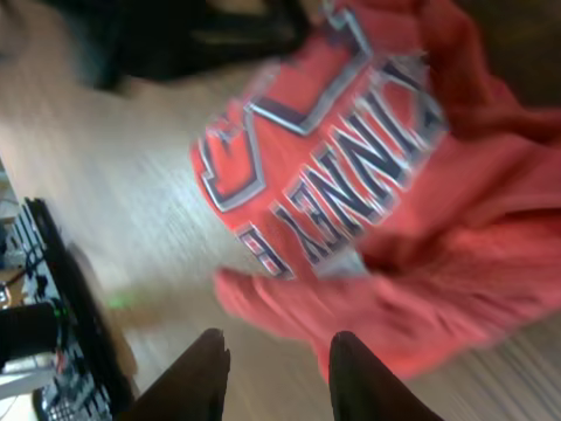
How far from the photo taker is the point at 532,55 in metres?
0.205

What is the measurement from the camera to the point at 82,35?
11.2cm

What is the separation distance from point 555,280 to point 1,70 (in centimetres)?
84.3

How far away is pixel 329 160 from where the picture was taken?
23.4 cm

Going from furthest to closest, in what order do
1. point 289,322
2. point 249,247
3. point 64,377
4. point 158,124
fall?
point 64,377, point 158,124, point 249,247, point 289,322

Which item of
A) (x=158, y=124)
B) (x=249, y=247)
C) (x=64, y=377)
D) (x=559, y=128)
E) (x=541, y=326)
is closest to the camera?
(x=559, y=128)

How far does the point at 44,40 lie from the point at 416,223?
2.016 feet

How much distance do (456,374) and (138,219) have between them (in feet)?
1.090

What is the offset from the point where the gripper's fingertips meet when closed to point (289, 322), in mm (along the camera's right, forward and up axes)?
(7, 167, -42)

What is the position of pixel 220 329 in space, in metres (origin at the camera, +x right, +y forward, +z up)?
(-0.054, 0.337, -0.106)

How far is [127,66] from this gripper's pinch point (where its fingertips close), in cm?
9.5

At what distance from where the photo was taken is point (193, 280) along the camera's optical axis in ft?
1.178

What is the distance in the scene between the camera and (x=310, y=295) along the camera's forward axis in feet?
0.821

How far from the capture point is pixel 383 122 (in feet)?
0.687

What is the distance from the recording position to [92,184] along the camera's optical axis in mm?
471

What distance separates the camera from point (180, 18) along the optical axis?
124mm

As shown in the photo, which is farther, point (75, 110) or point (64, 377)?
point (75, 110)

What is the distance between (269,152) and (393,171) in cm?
8.9

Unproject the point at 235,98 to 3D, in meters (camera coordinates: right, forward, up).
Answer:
(-0.039, 0.331, 0.098)

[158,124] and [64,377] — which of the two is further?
[64,377]

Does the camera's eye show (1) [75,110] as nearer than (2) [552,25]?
No

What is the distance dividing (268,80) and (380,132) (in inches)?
3.54

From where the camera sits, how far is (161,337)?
386mm

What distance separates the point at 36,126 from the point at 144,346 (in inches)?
15.48

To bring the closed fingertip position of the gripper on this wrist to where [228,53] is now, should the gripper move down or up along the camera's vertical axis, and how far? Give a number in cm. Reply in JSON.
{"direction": "up", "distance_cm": 9.8}

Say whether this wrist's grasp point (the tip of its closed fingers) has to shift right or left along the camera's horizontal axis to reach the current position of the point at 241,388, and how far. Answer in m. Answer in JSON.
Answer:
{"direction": "left", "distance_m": 0.032}

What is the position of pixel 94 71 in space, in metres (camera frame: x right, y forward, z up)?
(-0.055, 0.110, 0.041)
